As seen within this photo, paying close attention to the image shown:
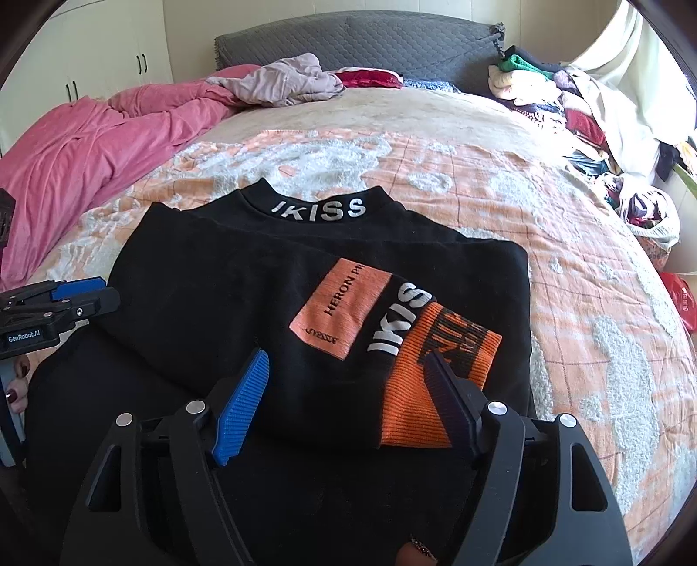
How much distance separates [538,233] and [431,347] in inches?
8.24

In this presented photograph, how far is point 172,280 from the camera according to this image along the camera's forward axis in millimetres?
176

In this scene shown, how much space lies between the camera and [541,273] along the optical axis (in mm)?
196

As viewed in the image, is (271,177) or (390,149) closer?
(271,177)

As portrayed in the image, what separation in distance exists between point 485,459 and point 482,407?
0.02 meters

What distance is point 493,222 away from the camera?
24.9cm

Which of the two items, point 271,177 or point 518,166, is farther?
point 518,166

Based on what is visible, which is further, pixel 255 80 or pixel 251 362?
pixel 255 80

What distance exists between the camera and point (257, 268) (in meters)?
0.18

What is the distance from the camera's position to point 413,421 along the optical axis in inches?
4.46

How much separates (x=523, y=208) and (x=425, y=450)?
0.974 feet

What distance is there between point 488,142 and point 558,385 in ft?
1.81

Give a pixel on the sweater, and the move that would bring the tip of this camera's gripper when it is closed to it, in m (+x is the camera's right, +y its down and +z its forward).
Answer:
(262,296), offset (-0.056, -0.029, 0.039)

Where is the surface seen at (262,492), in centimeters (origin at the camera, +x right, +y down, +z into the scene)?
(-4.0, 10.0, 9.6)

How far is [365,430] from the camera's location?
0.363ft

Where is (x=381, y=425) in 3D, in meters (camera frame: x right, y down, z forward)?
(0.016, 0.064, 0.111)

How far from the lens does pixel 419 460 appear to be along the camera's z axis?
0.353 feet

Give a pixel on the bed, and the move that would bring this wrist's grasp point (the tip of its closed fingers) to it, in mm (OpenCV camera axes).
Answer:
[414,109], offset (215, -596, 566)

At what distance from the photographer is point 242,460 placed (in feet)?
0.35

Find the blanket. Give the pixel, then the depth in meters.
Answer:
[436, 174], 0.332 meters
